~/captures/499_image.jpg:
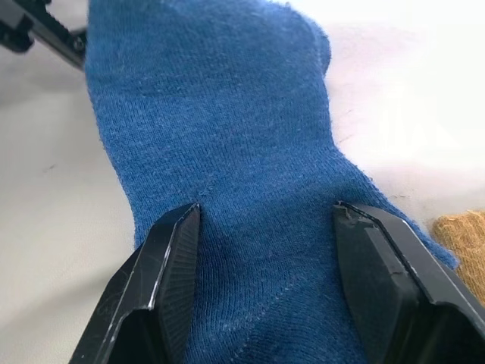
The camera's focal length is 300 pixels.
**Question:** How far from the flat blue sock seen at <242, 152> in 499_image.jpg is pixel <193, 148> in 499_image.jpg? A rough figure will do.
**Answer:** ~2 cm.

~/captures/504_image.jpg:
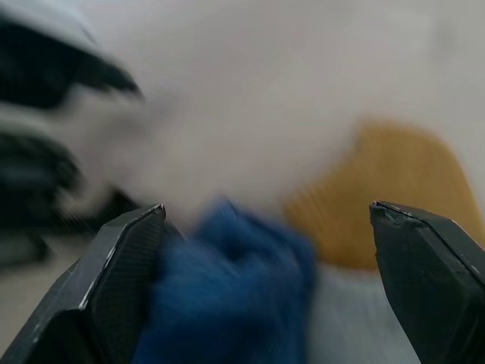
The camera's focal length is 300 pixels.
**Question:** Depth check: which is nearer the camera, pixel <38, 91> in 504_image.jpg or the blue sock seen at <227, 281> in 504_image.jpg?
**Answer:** The blue sock seen at <227, 281> in 504_image.jpg.

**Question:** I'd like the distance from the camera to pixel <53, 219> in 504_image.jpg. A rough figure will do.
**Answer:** ~14 cm.

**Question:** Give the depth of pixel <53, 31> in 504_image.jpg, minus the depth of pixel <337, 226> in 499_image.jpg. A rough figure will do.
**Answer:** 2 cm.

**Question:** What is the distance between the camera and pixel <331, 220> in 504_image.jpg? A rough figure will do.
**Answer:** ~15 cm.

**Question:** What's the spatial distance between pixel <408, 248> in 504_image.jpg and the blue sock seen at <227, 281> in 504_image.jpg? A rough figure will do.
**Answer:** ~5 cm.

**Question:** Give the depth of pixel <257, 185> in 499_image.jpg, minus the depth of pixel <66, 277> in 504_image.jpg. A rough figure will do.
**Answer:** 4 cm.

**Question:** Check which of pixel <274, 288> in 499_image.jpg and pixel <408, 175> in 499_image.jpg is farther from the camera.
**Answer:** Pixel <408, 175> in 499_image.jpg.

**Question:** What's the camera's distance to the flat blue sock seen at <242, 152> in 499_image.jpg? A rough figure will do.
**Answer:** ~11 cm.

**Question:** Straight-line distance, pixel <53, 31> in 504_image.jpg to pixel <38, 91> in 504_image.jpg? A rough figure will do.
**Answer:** ~3 cm.

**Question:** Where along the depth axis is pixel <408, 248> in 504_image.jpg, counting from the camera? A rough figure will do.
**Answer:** ~8 cm.

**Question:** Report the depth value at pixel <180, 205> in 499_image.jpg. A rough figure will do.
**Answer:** ~10 cm.

